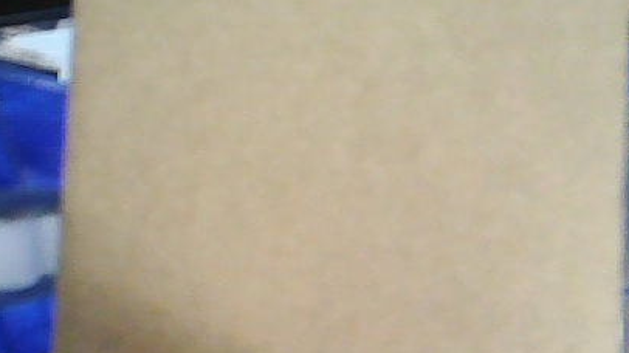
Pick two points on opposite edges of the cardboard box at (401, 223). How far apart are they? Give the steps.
Physical size ~ 5.7 cm
Opposite edges: (63, 216), (622, 229)
Size in the image = sqrt((622 - 63)**2 + (229 - 216)**2) = 559 px
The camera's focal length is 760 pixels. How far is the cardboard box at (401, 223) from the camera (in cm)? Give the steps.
Depth = focal length * physical size / size in the image = 760 * 5.7 / 559 = 7.7 cm
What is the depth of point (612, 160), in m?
0.08
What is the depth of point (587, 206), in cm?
7.7
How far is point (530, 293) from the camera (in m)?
0.08
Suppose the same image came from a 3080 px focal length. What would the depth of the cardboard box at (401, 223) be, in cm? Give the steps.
Depth = focal length * physical size / size in the image = 3080 * 5.7 / 559 = 31.4 cm
